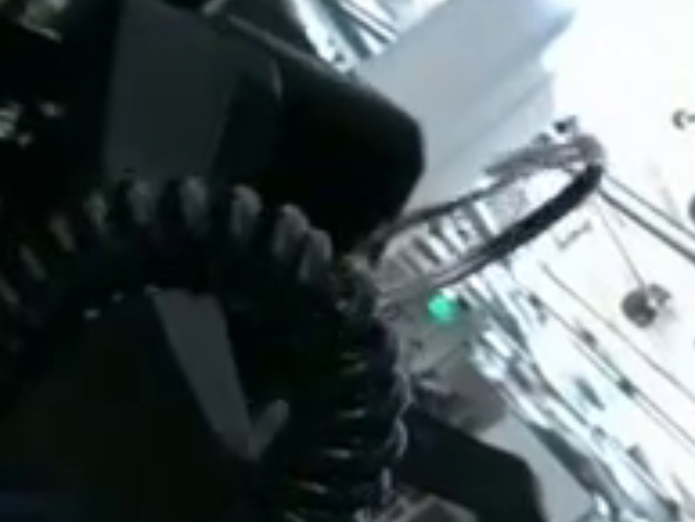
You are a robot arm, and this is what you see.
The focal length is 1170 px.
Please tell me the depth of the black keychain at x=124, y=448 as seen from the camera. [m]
About 0.11 meters.
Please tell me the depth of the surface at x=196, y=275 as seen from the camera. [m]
About 0.10 meters.
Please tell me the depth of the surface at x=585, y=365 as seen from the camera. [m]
About 5.27 meters.
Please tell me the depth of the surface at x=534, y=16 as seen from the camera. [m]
About 4.12 meters.
